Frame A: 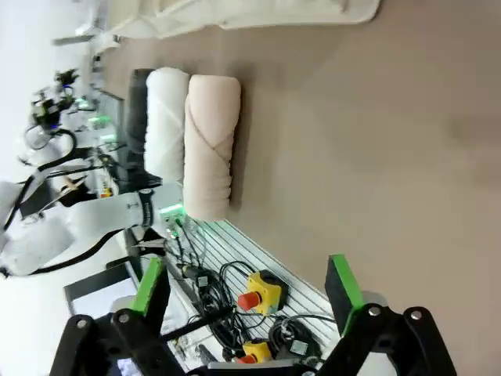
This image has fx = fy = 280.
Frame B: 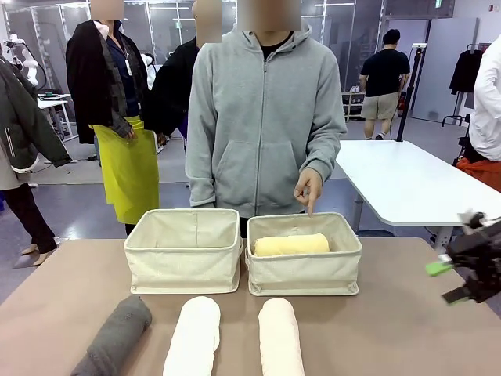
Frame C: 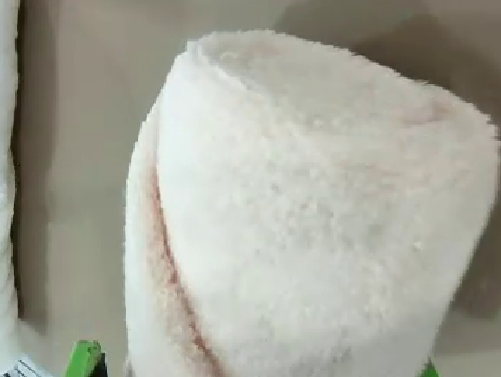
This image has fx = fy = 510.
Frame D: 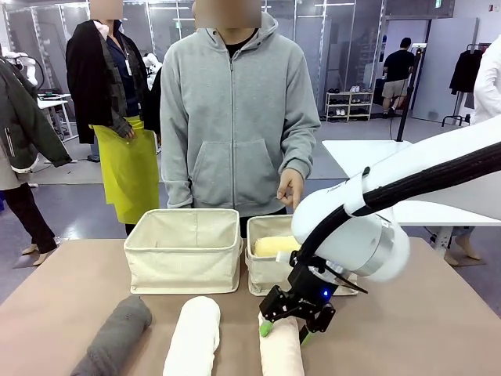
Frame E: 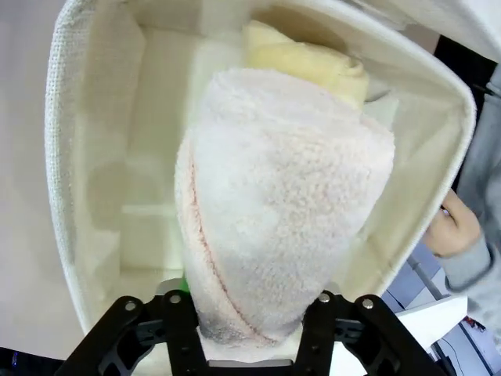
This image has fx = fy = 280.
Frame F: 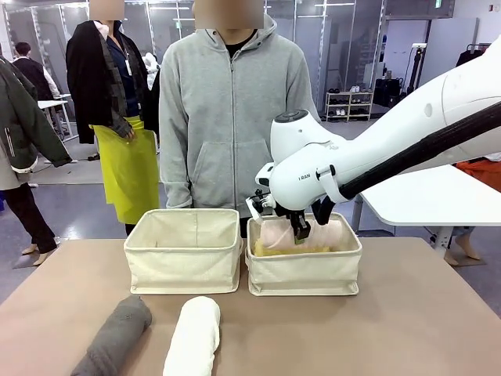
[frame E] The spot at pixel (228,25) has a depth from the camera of 166mm.
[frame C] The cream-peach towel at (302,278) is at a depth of 84mm.
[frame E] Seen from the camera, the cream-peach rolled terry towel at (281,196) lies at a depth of 83mm.
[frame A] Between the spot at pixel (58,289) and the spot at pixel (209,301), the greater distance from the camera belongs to the spot at pixel (58,289).
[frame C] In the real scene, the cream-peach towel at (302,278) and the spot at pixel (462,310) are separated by 83mm, point to point.
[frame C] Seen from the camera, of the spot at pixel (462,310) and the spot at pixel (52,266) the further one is the spot at pixel (52,266).
